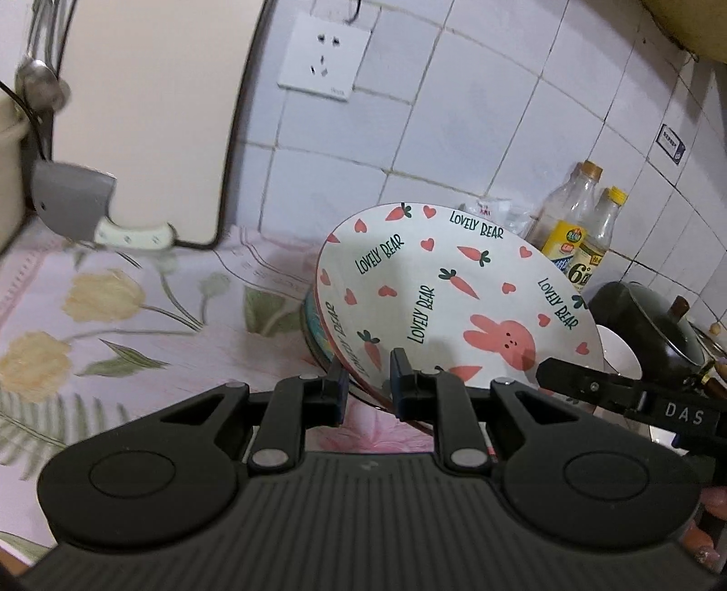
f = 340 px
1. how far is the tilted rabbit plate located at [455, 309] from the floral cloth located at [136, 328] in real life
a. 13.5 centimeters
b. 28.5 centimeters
b
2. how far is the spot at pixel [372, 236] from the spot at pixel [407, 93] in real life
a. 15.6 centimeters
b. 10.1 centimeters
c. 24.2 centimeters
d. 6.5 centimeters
c
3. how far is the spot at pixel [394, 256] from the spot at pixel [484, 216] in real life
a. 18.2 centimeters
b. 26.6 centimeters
b
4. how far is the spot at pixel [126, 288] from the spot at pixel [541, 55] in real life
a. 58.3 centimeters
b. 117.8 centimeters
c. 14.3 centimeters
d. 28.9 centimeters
a
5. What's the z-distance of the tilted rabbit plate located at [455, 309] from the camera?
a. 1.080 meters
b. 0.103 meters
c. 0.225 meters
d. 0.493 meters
c
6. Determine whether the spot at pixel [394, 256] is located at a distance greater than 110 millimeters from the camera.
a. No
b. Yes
b
